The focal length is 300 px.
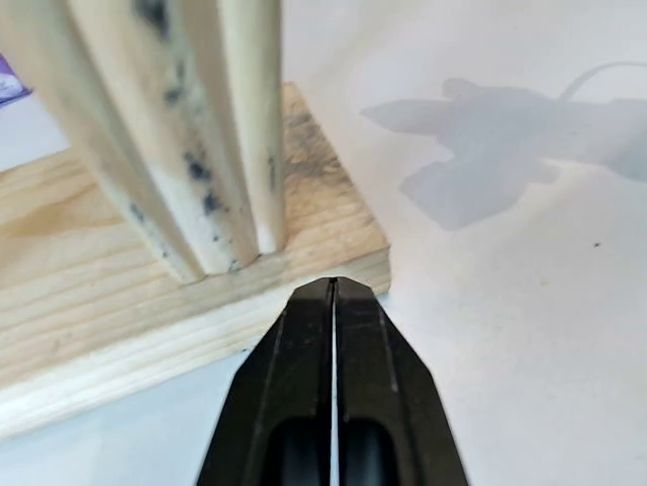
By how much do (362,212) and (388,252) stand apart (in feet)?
0.073

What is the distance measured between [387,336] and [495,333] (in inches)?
3.35

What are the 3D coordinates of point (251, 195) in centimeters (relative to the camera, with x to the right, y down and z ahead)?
(-2.7, -2.4, 10.6)

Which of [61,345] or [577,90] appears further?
[577,90]

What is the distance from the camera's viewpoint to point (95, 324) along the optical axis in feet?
0.389

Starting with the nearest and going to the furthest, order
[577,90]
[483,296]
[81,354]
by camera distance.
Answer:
[81,354] → [483,296] → [577,90]

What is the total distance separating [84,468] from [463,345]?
159mm

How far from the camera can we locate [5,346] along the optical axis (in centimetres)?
11.8

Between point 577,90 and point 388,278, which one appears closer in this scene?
point 388,278

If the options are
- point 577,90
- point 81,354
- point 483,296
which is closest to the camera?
point 81,354

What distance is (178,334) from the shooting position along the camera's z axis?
11.8cm

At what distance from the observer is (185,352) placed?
0.127 m

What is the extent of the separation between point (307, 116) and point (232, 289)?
0.393ft

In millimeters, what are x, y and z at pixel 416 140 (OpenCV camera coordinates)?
(55, -80, 196)

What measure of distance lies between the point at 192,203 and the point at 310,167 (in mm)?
74

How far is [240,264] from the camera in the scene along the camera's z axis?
12.3 cm

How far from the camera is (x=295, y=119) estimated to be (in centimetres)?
18.2

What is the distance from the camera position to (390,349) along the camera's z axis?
6.3 centimetres

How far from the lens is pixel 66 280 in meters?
0.133

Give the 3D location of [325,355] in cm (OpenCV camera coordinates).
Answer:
(-0.1, 1.9, 6.3)

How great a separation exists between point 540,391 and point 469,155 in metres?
0.133

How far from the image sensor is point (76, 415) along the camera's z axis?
131 mm
